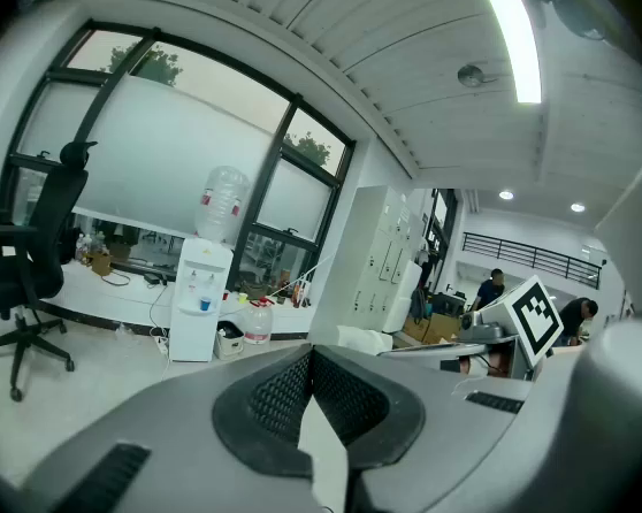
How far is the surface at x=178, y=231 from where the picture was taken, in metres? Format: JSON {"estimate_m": 1.249}
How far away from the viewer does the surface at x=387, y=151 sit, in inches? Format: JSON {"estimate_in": 87.9}
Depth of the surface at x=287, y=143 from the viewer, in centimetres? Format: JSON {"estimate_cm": 170.0}
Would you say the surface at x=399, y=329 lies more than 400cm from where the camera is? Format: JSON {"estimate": false}
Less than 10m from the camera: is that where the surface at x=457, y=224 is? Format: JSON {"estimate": true}
